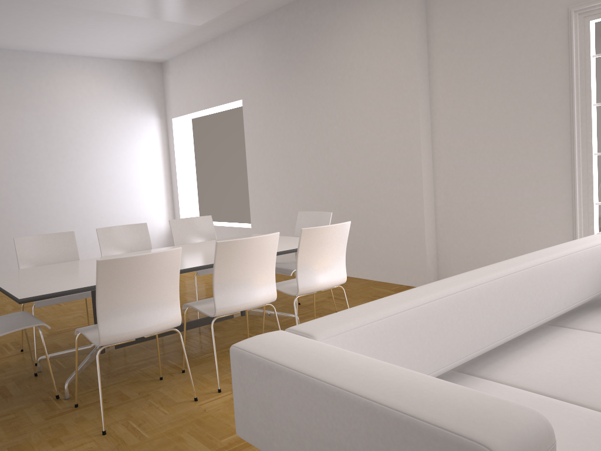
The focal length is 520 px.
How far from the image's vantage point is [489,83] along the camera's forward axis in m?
4.93

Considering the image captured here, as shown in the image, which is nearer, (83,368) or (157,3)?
(83,368)

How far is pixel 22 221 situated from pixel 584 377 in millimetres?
8376

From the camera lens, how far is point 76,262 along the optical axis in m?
4.06

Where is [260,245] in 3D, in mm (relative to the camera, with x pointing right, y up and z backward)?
(-250, -193, -3282)

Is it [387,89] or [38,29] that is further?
[38,29]

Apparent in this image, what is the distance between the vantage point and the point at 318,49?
21.0ft

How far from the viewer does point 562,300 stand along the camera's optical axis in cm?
229

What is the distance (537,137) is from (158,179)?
691cm

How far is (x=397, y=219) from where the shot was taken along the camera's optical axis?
5.72m

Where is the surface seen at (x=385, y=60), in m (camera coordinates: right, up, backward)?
(0.92, 1.66, -5.62)

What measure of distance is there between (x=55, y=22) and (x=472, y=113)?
5.46 meters

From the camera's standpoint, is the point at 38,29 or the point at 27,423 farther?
the point at 38,29

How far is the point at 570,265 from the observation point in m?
2.39

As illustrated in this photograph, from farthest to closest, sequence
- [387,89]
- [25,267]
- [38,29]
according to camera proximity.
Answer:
[38,29]
[387,89]
[25,267]

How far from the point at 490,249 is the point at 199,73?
5699 mm

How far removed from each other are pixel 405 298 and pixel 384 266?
13.9ft

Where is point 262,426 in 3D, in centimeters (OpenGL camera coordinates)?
(-10, -53, -131)

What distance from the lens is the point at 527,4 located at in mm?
4575

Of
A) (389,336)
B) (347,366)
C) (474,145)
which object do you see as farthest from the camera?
(474,145)

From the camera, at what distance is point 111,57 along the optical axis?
29.4 feet

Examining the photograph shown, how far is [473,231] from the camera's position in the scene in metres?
5.21

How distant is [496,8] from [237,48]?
13.3ft
